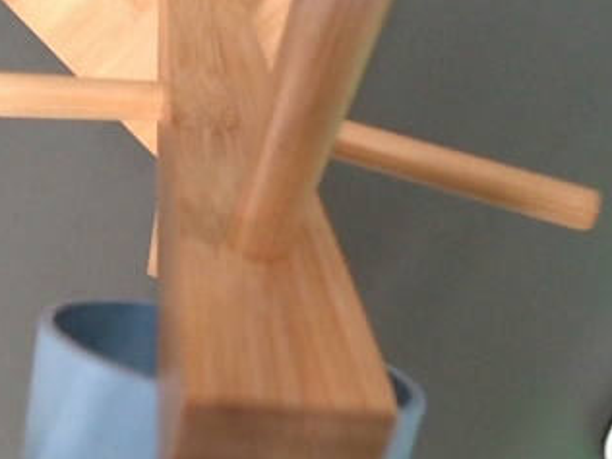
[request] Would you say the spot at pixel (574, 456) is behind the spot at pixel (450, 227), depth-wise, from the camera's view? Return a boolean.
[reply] True
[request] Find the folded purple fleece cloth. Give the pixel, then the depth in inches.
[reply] The camera can't see the folded purple fleece cloth from here.
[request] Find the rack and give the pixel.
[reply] (262, 241)
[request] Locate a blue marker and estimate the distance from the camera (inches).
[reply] I don't see any blue marker in this image.
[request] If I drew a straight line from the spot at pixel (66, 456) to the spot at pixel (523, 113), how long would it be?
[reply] Around 15.0 in, point to point.
